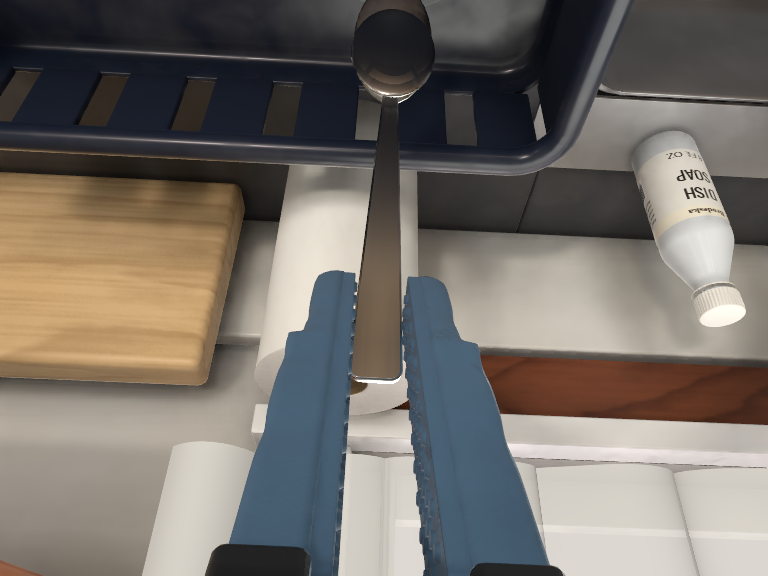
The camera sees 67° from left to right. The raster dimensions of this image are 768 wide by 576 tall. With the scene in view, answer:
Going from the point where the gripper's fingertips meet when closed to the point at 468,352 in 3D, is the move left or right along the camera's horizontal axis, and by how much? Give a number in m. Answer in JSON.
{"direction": "right", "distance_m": 0.020}

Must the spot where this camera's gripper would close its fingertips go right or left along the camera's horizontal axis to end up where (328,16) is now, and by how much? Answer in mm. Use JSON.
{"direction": "left", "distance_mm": 36}

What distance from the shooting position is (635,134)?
491 mm

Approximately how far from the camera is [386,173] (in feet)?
0.660

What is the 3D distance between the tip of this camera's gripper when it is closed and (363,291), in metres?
0.008

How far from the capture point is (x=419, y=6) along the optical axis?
25.5 cm

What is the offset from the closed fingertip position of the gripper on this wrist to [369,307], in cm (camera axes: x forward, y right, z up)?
(0.4, -0.3, -0.2)

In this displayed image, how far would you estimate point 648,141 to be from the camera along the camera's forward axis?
489 mm

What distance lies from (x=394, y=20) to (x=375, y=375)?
16.1 centimetres

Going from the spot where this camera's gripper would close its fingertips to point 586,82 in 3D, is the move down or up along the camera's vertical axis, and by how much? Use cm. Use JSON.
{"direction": "up", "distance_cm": 11.6}

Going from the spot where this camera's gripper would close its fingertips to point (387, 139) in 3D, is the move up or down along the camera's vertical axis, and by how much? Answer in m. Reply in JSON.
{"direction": "up", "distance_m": 0.058}

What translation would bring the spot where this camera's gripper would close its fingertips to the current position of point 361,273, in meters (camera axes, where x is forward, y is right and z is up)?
(0.010, -0.006, 0.008)

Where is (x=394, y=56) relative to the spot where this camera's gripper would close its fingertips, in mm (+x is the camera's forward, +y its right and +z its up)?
(62, 6, 96)

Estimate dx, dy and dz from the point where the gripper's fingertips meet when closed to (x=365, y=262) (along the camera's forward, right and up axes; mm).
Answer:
(12, -4, 12)

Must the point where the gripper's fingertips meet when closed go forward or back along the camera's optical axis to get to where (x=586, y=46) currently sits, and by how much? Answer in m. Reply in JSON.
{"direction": "forward", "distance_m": 0.134}

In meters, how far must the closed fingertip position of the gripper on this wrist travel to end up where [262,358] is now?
0.213

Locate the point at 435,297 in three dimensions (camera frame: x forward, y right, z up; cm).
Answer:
(15.1, 1.4, -0.2)

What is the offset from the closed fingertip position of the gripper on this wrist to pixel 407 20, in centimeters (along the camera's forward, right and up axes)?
(7.6, 1.1, 11.7)
